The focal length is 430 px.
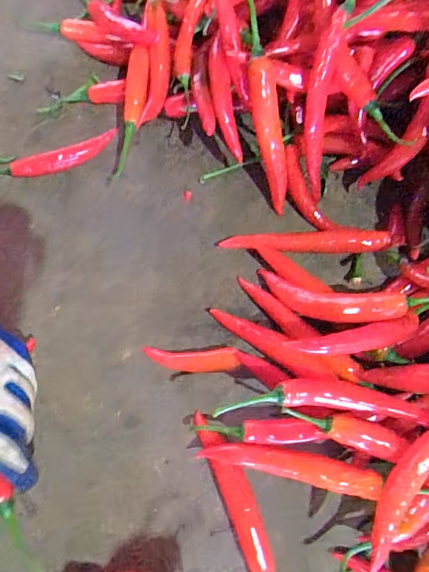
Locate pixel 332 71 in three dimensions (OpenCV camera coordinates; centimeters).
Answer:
(9.6, -17.6, 34.8)

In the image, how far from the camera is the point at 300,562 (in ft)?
1.070

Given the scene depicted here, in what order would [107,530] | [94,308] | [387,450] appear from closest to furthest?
1. [387,450]
2. [107,530]
3. [94,308]

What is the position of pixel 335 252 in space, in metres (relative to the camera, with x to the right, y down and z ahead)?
(0.110, -0.031, 0.387)

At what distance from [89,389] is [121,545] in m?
0.123

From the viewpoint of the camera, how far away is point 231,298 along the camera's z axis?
37.9 cm

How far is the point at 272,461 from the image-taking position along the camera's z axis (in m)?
0.319

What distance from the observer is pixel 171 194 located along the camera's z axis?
0.408 metres

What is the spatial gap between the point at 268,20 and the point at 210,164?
157mm

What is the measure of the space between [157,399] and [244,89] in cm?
27.7

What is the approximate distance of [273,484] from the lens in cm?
34.0

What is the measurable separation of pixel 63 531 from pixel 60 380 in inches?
4.58

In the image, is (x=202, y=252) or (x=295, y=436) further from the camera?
(x=202, y=252)

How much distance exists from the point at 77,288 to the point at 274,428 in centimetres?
21.0

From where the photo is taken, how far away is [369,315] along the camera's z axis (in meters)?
0.331

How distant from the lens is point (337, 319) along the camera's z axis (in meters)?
0.341

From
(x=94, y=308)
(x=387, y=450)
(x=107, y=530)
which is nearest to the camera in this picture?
(x=387, y=450)

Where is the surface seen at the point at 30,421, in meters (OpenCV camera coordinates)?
(-0.131, 0.097, 0.302)

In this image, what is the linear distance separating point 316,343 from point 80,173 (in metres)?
0.272

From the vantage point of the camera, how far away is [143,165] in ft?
1.355

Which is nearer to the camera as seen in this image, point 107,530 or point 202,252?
point 107,530

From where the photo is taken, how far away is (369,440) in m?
0.300

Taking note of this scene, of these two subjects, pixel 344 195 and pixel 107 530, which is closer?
pixel 107 530
